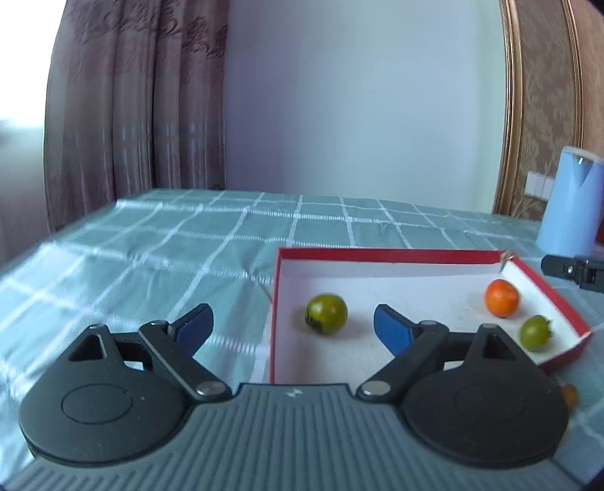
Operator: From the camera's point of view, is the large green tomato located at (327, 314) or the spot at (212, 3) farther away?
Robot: The spot at (212, 3).
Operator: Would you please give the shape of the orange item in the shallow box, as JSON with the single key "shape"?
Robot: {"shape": "round"}
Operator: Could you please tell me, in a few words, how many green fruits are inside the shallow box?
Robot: Two green fruits.
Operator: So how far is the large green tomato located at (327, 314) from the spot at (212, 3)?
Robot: Approx. 136.3 cm.
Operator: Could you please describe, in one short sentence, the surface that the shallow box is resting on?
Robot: The box rests on a surface covered with a blue-green cloth patterned with white crossing lines.
